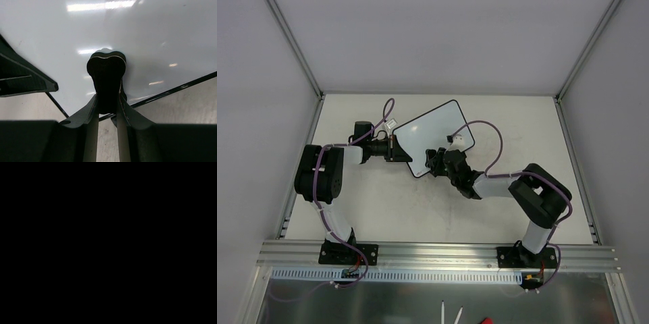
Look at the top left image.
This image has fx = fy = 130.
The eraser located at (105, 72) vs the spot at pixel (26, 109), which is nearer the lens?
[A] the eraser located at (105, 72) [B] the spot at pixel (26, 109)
[A]
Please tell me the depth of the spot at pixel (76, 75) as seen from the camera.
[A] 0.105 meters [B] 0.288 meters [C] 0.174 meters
[C]
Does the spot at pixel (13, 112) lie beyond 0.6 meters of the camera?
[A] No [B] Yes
[A]
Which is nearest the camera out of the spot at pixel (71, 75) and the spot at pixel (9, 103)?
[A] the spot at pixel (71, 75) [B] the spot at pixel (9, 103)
[A]
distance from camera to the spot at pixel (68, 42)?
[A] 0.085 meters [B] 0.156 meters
[B]
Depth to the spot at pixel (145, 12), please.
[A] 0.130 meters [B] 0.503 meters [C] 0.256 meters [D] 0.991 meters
[A]
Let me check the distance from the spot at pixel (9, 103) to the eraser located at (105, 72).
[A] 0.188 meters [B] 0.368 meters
[B]
